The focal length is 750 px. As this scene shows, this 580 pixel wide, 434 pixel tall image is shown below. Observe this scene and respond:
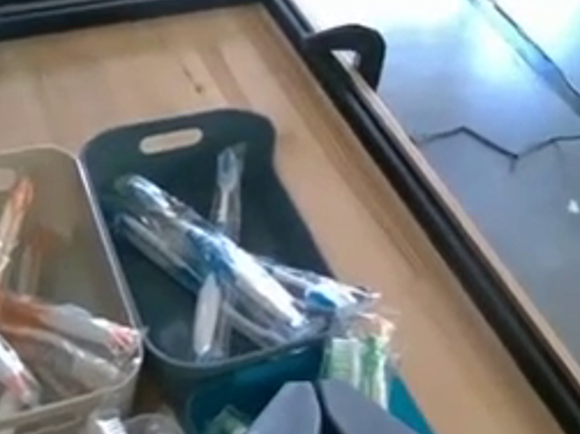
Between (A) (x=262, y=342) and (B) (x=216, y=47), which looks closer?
(A) (x=262, y=342)

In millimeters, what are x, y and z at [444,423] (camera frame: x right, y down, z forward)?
(103, 139, 496)

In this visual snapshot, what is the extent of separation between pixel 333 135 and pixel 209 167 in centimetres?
15.3

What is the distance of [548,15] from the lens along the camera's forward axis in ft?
8.223

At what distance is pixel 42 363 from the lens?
0.423 meters

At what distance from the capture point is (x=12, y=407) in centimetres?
40.9

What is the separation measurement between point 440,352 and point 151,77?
1.185 feet

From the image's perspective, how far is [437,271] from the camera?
58.4 cm

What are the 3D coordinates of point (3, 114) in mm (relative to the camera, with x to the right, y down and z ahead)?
(-244, -87, 632)

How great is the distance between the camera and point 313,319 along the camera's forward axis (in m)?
0.444

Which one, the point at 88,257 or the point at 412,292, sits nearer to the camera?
the point at 88,257

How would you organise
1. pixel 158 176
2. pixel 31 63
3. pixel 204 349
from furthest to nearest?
pixel 31 63 → pixel 158 176 → pixel 204 349

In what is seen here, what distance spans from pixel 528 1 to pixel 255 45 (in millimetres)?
2045

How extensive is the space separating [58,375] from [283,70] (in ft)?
1.337

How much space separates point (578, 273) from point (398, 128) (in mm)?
1237

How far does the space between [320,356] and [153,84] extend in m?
0.353

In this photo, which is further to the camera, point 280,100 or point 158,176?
point 280,100

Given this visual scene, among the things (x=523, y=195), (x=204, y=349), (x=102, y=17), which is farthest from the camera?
(x=523, y=195)

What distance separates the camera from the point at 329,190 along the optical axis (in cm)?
62.6

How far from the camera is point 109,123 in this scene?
64.6 centimetres

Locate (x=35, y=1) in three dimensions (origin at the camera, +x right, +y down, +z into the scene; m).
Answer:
(-0.251, -0.211, 0.741)

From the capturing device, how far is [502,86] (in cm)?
221.4

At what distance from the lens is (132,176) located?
0.542 meters
